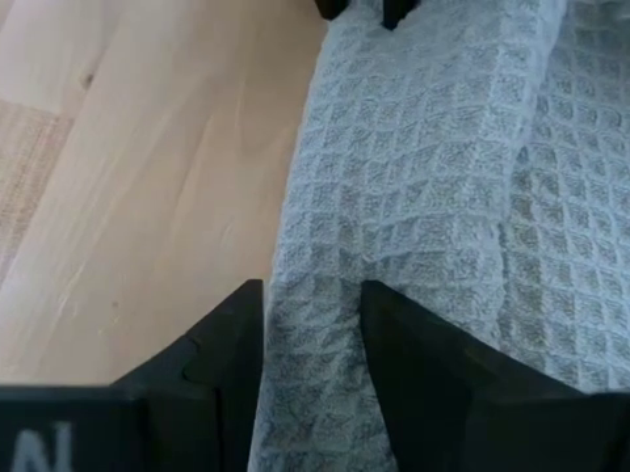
The spot at (488, 150) is how far from the camera? (in inches)
Answer: 4.1 in.
Work out how far the spot at (565, 81) is from the camera's viewpoint. (in inches)
Answer: 5.1 in.
Looking at this photo, what's the depth of the spot at (185, 172)? (in inches)
Answer: 4.7 in.
Range to the spot at (551, 146)? (in inches)
Answer: 5.0 in.
